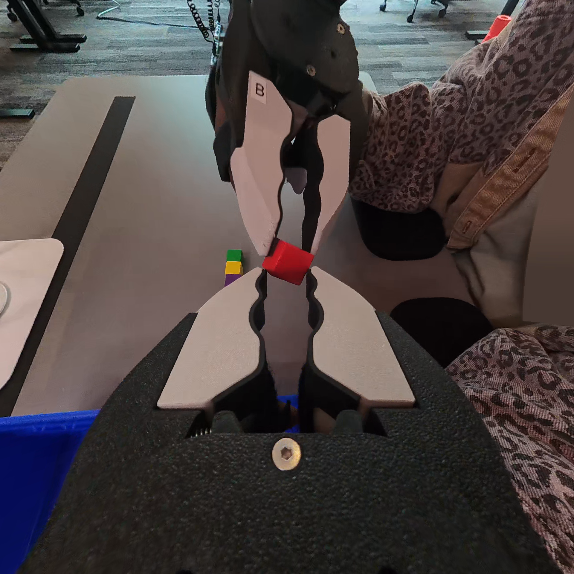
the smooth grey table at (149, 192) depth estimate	0.419 m
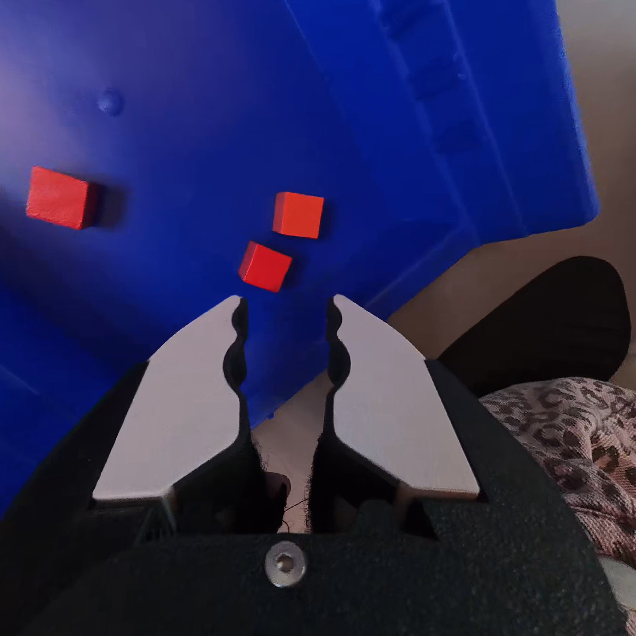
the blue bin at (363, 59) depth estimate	0.151 m
